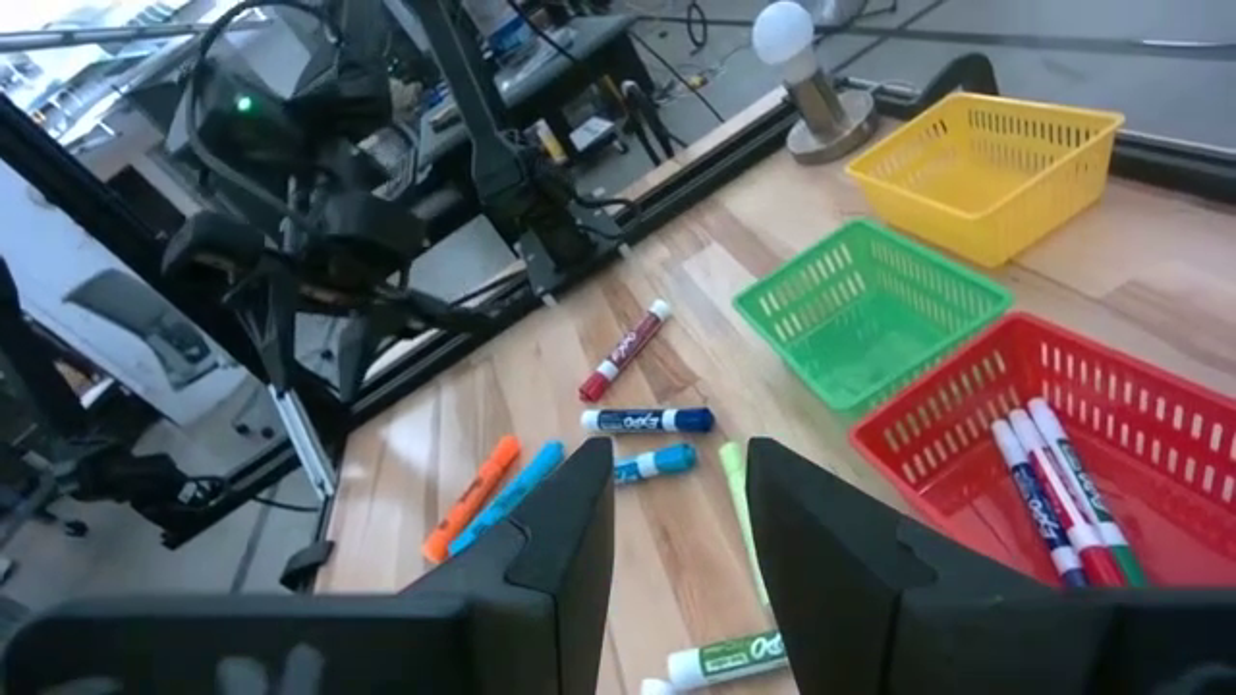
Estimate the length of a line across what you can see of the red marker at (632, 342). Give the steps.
Real span: about 12.3 cm
Edges: (583, 399), (667, 303)
Apparent span = sqrt((667 - 583)^2 + (399 - 303)^2) = 128 px
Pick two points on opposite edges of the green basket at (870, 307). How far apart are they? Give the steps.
Real span: about 12.6 cm
Edges: (791, 364), (937, 253)
Apparent span = sqrt((937 - 791)^2 + (364 - 253)^2) = 183 px
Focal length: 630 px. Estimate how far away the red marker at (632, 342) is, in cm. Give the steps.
Distance = focal length * real span / apparent span = 630 * 12.3 / 128 = 60.5 cm
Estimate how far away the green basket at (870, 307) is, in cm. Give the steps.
Distance = focal length * real span / apparent span = 630 * 12.6 / 183 = 43.4 cm
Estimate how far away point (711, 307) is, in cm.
57.1
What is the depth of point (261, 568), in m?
2.318
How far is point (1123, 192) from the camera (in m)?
0.418
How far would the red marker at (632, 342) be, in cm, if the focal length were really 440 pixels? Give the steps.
Distance = focal length * real span / apparent span = 440 * 12.3 / 128 = 42.3 cm
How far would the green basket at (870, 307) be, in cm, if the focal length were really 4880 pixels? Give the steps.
Distance = focal length * real span / apparent span = 4880 * 12.6 / 183 = 336.0 cm
